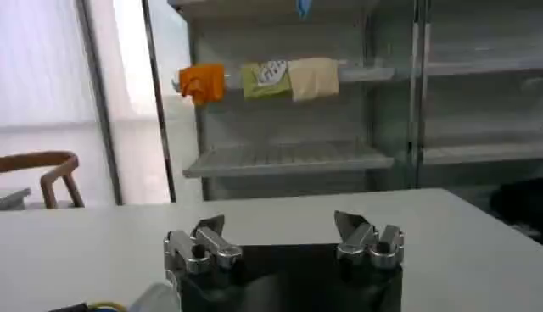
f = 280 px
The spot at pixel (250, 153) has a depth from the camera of 140cm.
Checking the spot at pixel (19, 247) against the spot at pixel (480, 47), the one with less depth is the spot at pixel (19, 247).
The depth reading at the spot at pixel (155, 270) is 41cm.
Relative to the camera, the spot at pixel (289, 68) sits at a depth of 111cm.
